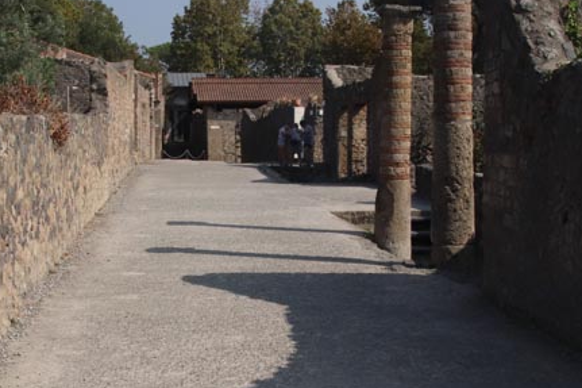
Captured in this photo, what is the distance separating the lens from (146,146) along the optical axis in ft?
124

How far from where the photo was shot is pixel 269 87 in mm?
51482

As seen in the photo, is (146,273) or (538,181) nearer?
(538,181)

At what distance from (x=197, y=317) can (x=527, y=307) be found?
257cm

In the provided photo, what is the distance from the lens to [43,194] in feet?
34.2

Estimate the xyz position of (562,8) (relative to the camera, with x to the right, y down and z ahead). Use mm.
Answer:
(2244, -1525, 9255)

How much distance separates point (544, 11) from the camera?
9.01m

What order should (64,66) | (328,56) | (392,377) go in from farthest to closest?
(328,56), (64,66), (392,377)

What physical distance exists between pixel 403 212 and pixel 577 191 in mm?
6354

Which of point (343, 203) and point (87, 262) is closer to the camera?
point (87, 262)

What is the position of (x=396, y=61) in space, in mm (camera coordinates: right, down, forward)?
(1365, -1714, 14431)

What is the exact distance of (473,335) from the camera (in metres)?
8.08

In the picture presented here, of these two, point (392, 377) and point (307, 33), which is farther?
point (307, 33)

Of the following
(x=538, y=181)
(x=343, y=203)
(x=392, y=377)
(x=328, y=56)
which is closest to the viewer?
(x=392, y=377)

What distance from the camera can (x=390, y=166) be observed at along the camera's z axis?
542 inches

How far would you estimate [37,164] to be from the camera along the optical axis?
10013 millimetres

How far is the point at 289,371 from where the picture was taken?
6.87 m

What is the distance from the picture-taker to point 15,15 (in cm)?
2327

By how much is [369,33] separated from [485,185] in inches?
1881

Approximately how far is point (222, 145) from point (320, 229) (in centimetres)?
2953

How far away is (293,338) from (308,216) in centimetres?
873

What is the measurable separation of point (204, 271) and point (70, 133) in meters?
2.92

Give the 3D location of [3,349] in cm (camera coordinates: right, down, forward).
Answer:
(-197, 106, 740)
